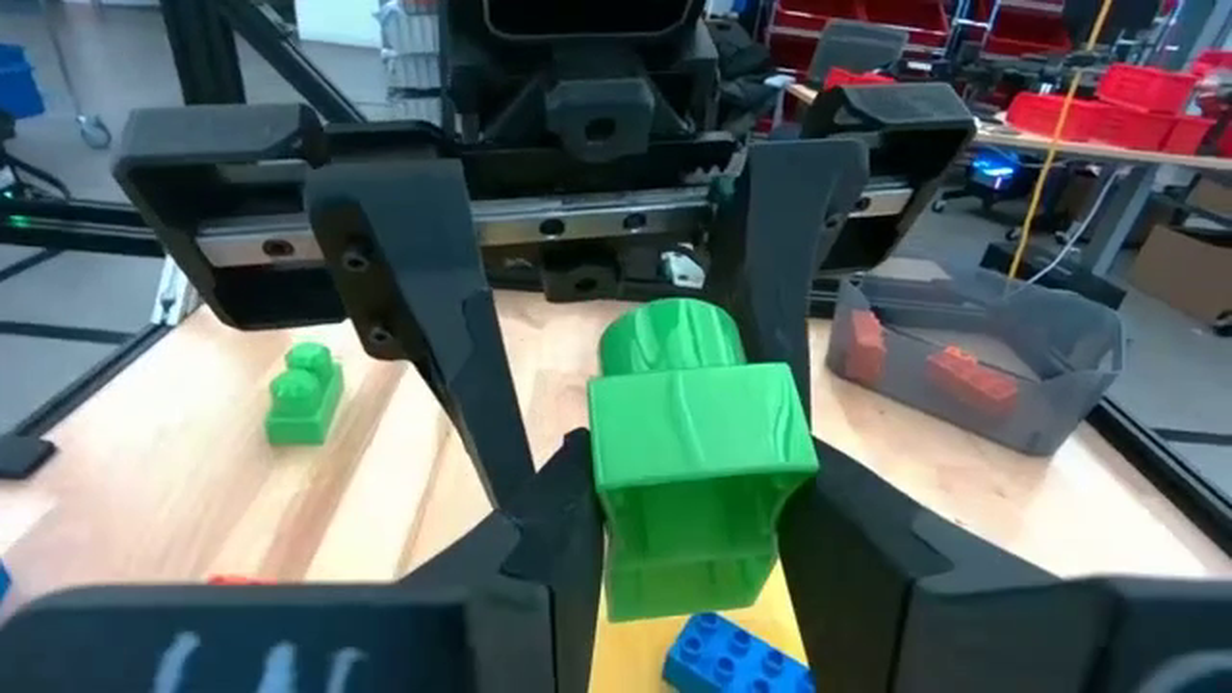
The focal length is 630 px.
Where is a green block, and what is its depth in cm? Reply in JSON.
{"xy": [305, 387], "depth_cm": 35.8}
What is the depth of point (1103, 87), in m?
2.12
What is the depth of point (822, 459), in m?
0.09
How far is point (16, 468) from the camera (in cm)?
32.2
